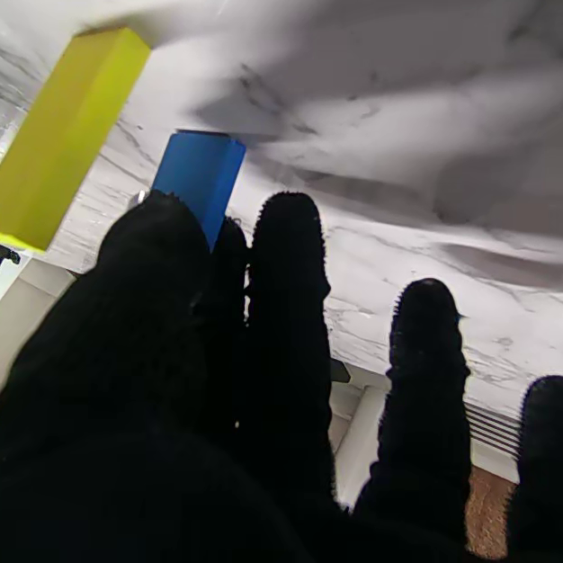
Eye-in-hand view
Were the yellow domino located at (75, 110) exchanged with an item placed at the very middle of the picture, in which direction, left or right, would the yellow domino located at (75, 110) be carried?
right
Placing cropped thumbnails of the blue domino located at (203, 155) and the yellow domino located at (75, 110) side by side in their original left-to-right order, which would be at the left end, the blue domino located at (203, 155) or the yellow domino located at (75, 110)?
the yellow domino
